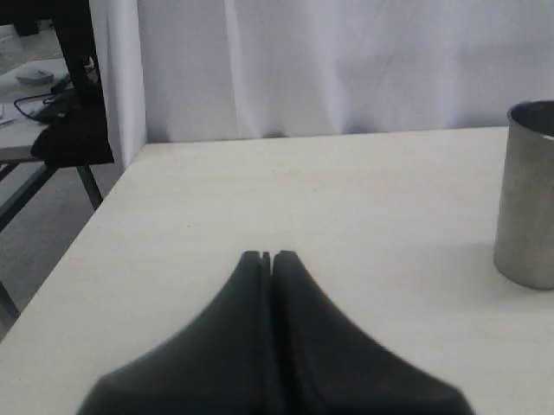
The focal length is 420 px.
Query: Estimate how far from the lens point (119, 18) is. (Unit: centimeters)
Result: 56 centimetres
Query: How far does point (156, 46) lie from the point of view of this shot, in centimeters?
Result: 60 centimetres
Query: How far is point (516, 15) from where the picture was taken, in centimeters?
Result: 58 centimetres
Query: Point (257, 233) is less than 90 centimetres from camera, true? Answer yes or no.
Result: Yes
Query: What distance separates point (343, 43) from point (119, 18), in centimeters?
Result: 30 centimetres
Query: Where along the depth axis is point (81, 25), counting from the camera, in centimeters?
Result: 89 centimetres
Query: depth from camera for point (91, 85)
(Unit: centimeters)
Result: 96 centimetres
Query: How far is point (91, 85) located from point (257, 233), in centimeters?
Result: 70 centimetres
